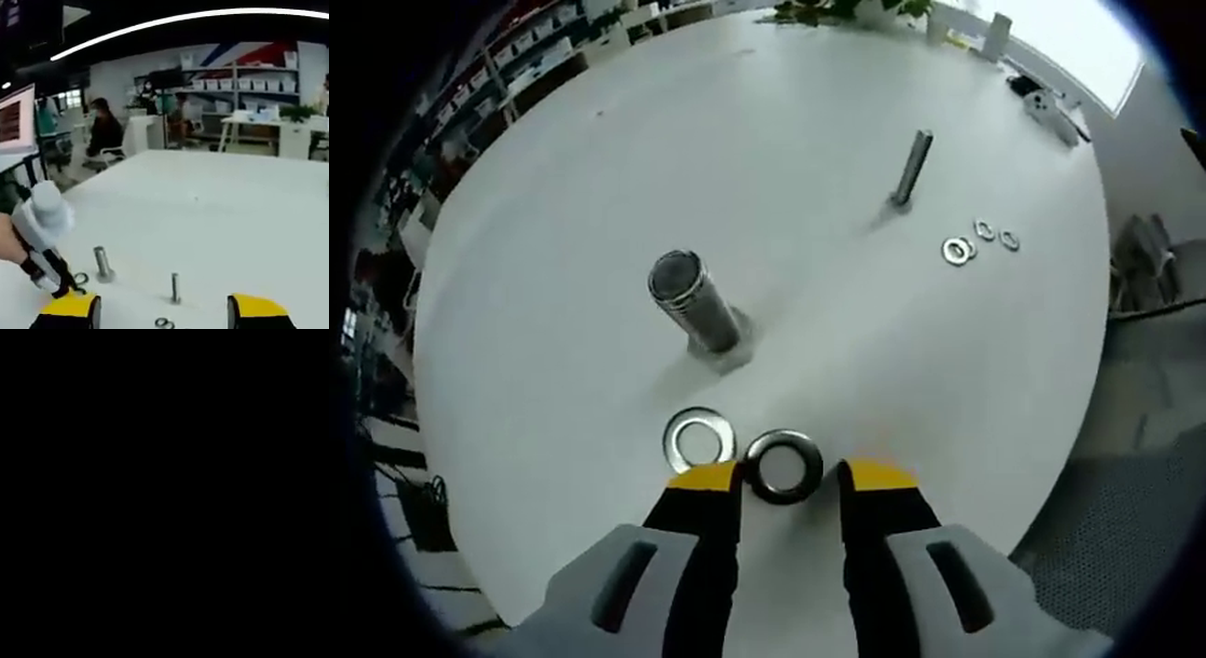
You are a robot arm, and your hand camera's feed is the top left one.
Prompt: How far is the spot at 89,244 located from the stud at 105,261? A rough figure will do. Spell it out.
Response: fourteen centimetres

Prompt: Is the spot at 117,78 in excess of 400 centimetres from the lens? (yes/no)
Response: yes

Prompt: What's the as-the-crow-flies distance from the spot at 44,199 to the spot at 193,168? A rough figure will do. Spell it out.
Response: seventy-six centimetres

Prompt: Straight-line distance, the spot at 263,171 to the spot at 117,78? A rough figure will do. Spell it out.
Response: six hundred seven centimetres

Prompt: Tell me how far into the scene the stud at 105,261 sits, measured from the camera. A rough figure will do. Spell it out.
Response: thirty-five centimetres

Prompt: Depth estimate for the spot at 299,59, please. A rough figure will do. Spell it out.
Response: four hundred seventeen centimetres

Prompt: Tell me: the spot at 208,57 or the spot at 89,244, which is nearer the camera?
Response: the spot at 89,244

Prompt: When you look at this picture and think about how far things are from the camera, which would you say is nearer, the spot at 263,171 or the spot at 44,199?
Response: the spot at 44,199

